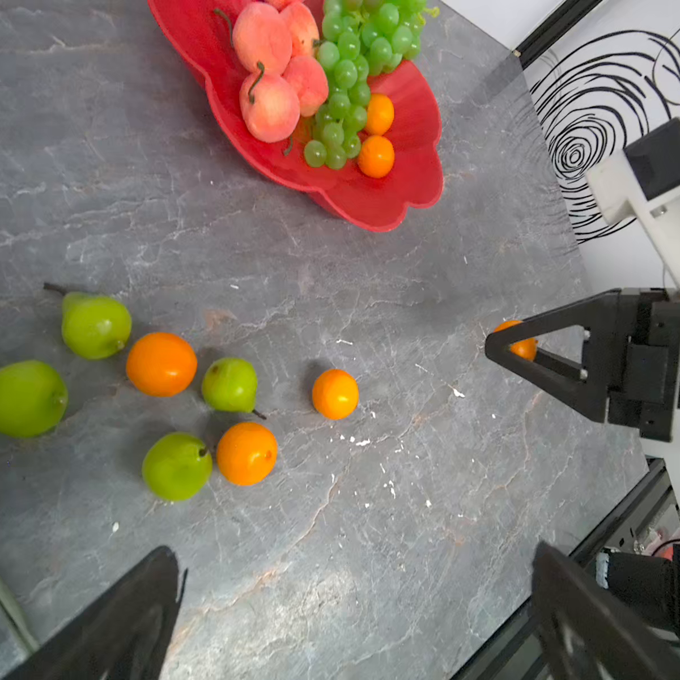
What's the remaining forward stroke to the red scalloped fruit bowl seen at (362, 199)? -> The red scalloped fruit bowl seen at (362, 199) is 27 cm ahead.
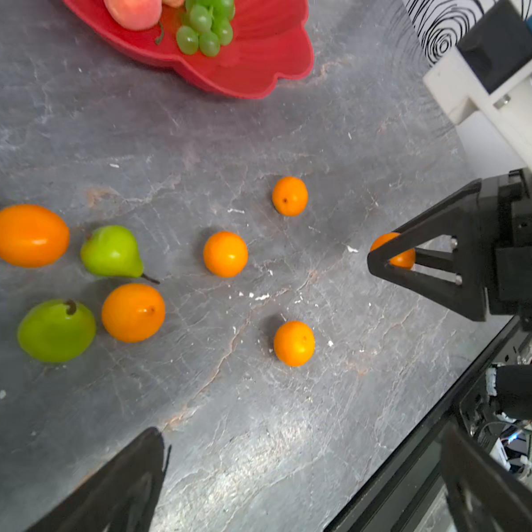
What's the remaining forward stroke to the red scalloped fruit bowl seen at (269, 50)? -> The red scalloped fruit bowl seen at (269, 50) is 31 cm ahead.
